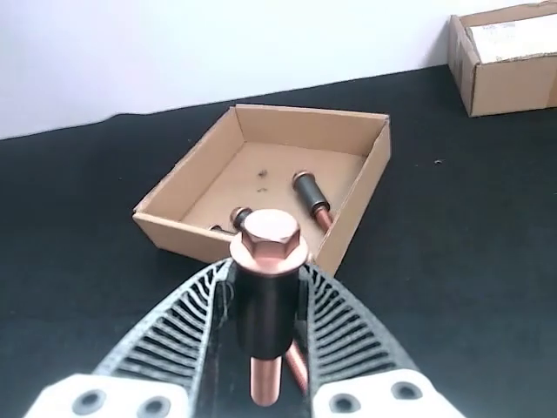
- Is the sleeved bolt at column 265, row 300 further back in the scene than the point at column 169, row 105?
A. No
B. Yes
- A. No
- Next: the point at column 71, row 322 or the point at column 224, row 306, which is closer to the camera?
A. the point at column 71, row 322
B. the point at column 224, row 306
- B. the point at column 224, row 306
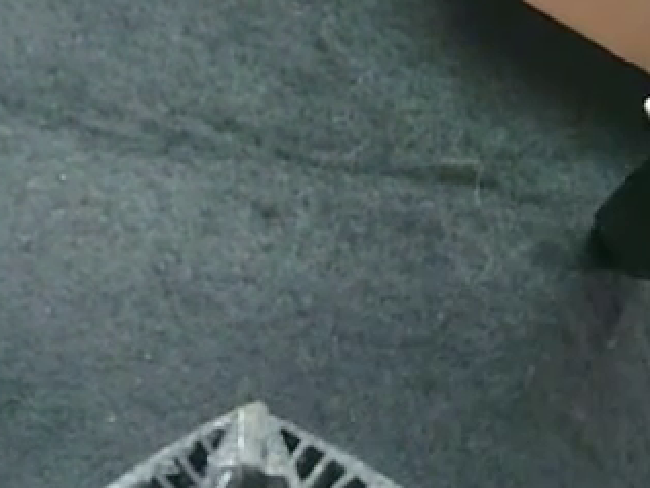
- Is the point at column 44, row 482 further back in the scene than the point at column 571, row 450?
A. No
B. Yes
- A. No
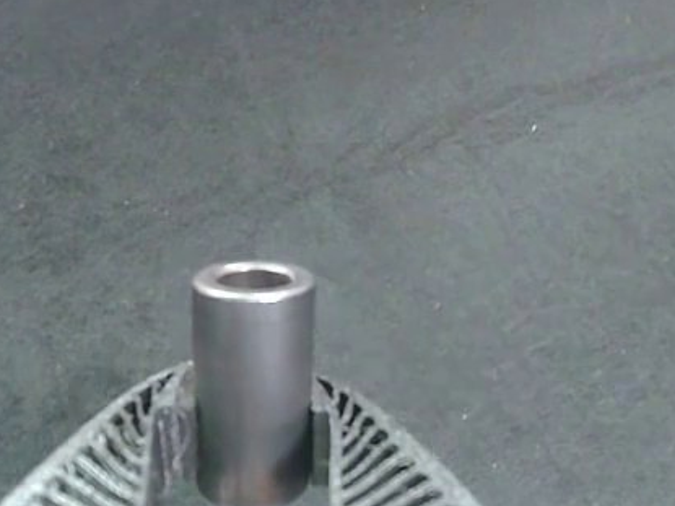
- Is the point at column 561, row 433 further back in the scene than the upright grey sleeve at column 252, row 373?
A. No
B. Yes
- B. Yes
